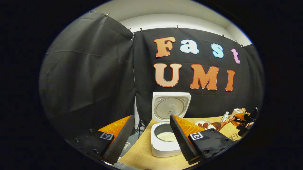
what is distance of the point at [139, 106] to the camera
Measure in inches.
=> 41.8 inches
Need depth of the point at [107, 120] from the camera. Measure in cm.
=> 54.5 centimetres
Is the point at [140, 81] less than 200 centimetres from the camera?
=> yep
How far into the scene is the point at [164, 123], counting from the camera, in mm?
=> 481 millimetres
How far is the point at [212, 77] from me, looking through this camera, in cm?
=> 67.3 centimetres
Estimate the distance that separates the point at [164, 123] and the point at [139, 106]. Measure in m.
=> 0.644 metres
